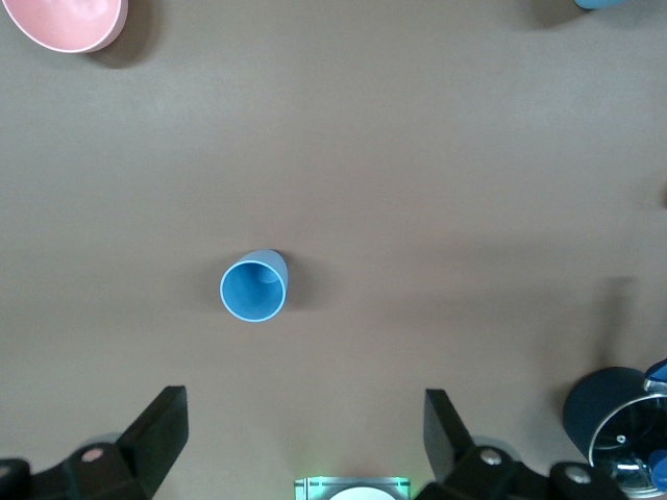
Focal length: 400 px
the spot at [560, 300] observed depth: 24 inches
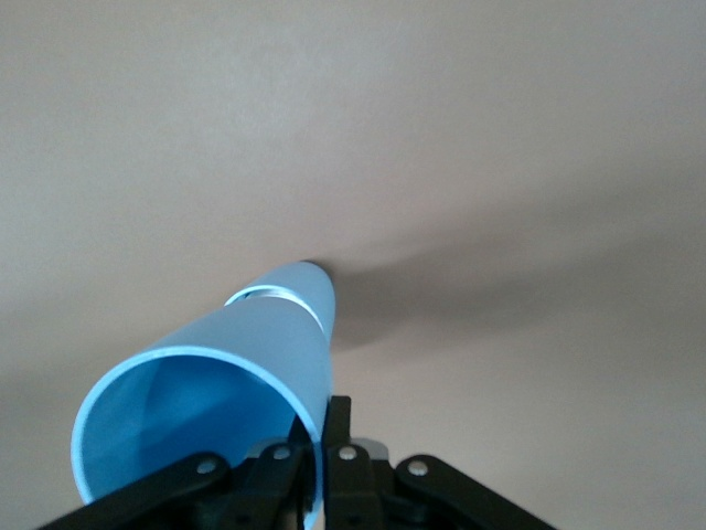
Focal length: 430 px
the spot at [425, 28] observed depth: 13 inches
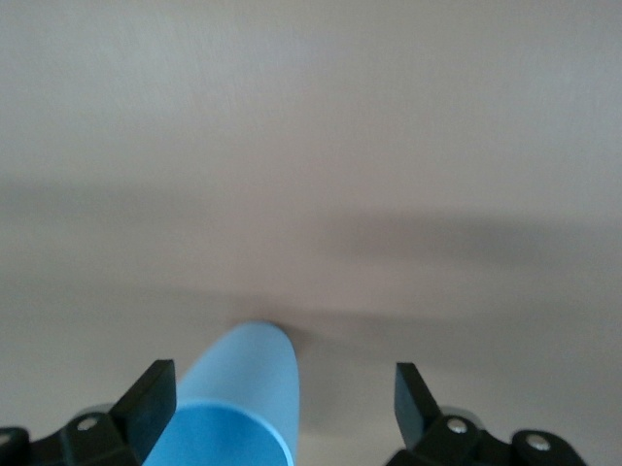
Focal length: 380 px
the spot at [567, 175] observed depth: 9 inches
